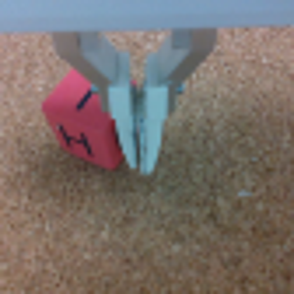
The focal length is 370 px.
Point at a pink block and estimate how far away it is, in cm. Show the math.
Pixel: (78, 120)
Endpoints: (58, 84), (106, 165)
Size in the image = √((106 - 58)² + (165 - 84)²) = 94 px
Real size ≈ 4.5 cm
Distance from the camera = focal length × real size / size in the image = 370 × 4.5 / 94 = 17.7 cm
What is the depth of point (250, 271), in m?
0.165
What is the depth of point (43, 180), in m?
0.193
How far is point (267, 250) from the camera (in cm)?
17.0
